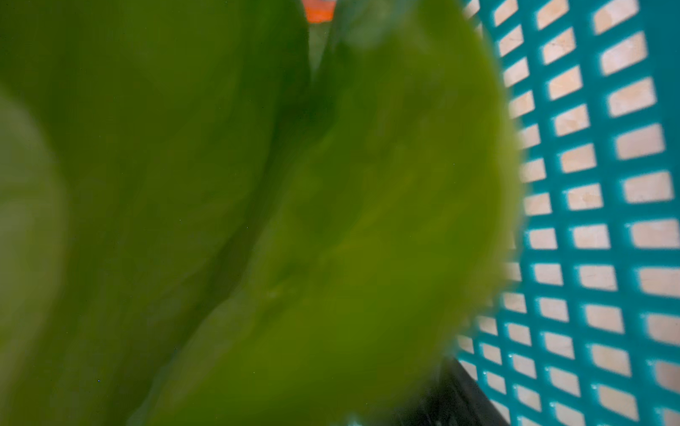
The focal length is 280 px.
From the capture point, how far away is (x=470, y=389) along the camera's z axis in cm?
7.5

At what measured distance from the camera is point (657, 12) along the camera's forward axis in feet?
0.209

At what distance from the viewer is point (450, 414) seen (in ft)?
0.259

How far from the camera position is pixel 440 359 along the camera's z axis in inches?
3.16

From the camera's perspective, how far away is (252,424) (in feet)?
0.217
